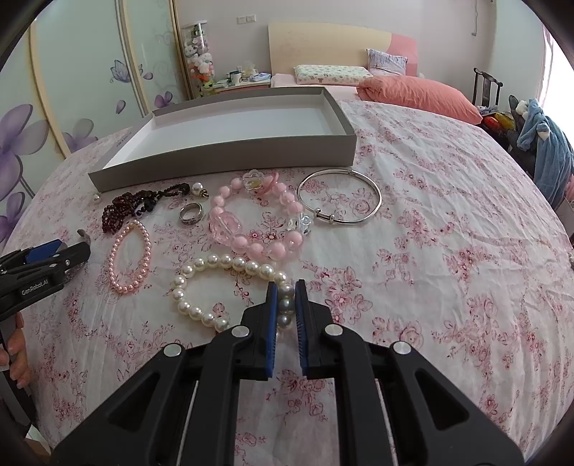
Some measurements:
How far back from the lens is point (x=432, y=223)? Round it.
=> About 15 cm from the camera.
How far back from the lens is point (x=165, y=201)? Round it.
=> About 19 cm from the camera.
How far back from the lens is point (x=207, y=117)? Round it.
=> About 32 cm from the camera.
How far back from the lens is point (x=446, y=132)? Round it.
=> About 28 cm from the camera.
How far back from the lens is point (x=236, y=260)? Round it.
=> About 14 cm from the camera.
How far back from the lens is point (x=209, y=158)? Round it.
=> About 19 cm from the camera.
